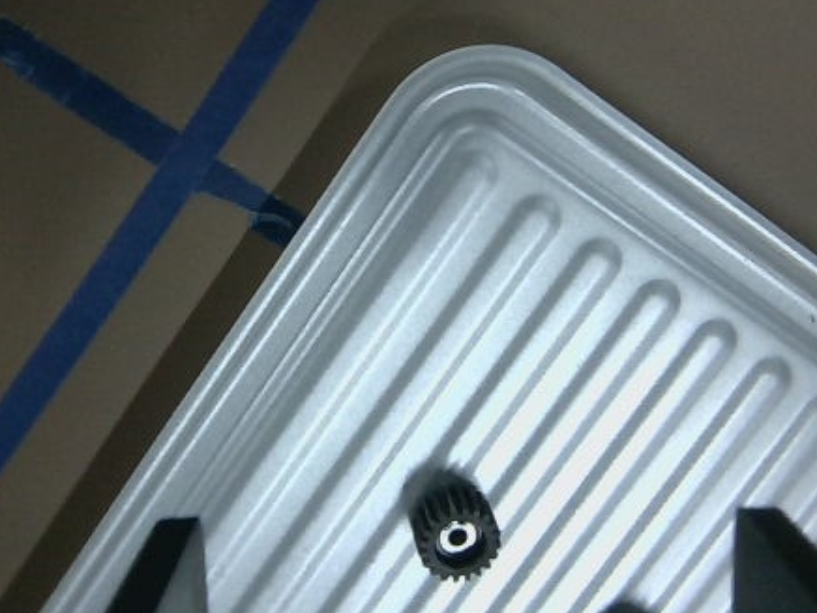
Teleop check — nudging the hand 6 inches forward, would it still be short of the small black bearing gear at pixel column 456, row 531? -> No
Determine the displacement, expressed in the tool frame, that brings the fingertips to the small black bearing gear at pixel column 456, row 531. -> 0.1 inches right, 1.1 inches down and 2.5 inches forward
